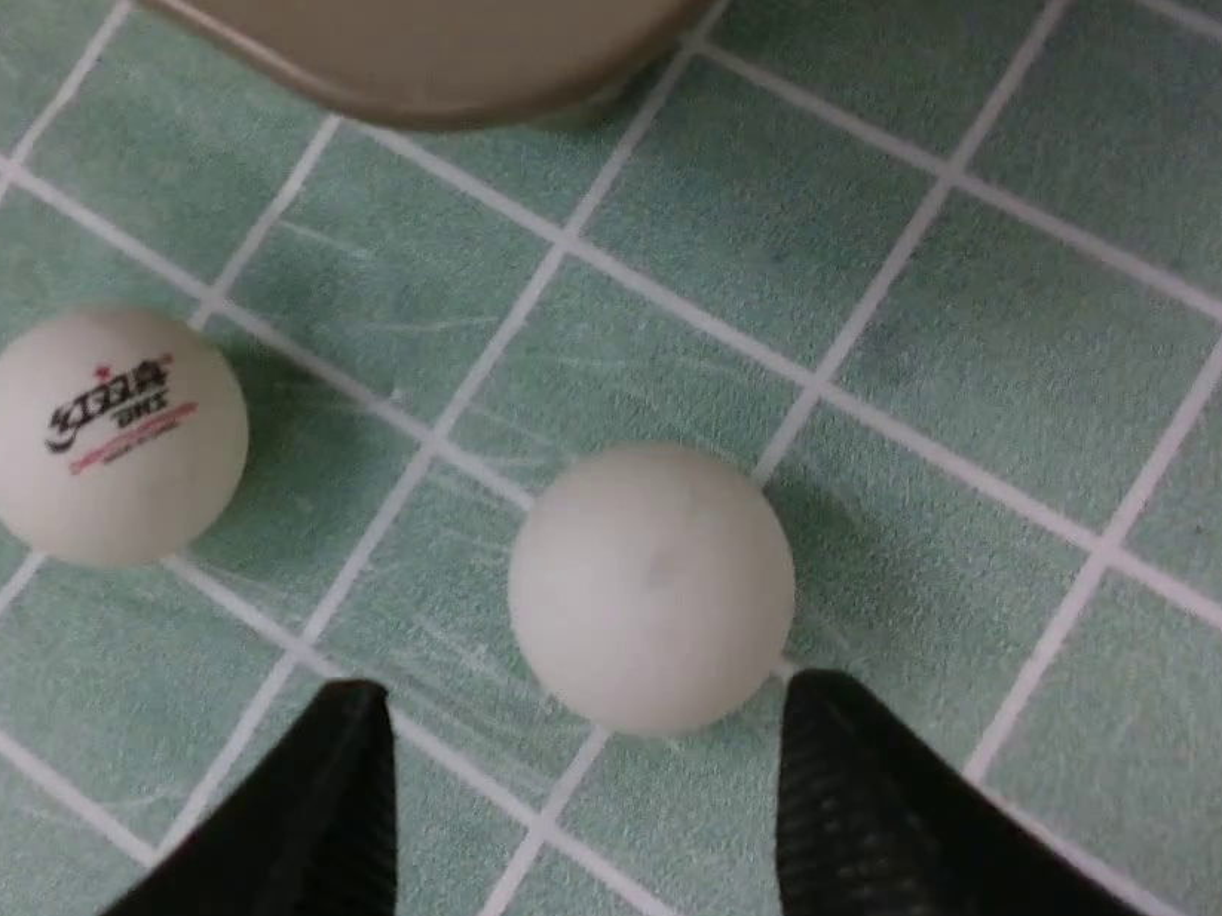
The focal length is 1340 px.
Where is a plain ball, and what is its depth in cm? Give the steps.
Location: (649, 561)
Opposite edges: (651, 444), (651, 735)
Apparent size = 735 - 444 = 291 px
Actual size ≈ 3.9 cm
Depth = focal length × actual size / apparent size = 1340 × 3.9 / 291 = 18.0 cm
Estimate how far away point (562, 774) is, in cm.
20.5
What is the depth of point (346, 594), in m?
0.217
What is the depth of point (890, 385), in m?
0.209
